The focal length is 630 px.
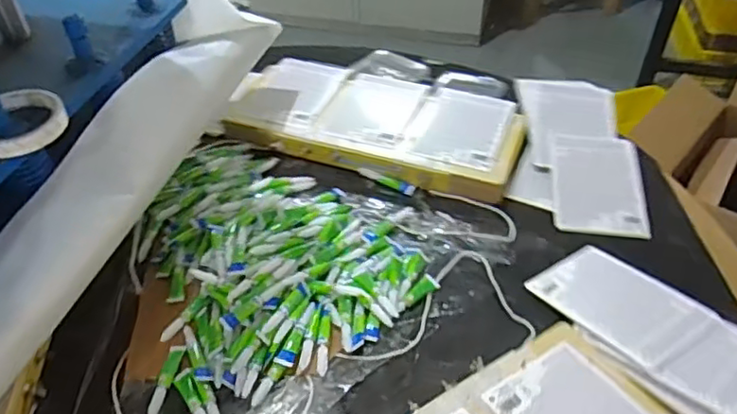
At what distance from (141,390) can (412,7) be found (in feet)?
7.329

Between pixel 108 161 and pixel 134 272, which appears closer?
pixel 108 161

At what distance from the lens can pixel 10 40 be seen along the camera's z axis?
70.5 centimetres

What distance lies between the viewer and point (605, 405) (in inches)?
23.18

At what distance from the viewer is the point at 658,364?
24.89 inches

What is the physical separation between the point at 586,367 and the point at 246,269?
1.233ft

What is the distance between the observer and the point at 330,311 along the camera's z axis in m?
0.690

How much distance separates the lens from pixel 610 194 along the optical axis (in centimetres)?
84.4

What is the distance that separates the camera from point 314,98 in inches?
37.59

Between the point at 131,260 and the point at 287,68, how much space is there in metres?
0.416

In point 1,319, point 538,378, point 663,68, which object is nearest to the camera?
point 1,319

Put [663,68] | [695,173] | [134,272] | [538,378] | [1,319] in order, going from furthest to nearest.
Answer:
[663,68] > [695,173] > [134,272] > [538,378] > [1,319]

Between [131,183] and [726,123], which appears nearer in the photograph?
[131,183]

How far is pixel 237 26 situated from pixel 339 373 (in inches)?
18.88

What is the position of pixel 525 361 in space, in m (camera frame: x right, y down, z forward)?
(0.155, 0.154, 0.621)

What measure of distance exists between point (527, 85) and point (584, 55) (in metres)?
1.741

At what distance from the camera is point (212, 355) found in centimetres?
65.0

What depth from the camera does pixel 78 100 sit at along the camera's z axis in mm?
647

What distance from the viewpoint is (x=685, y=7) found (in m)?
2.482

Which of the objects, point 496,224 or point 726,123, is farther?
point 726,123

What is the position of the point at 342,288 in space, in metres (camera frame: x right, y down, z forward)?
(-0.031, 0.094, 0.709)

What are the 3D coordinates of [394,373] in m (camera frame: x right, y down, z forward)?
(0.027, 0.176, 0.652)

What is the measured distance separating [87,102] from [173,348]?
0.908ft
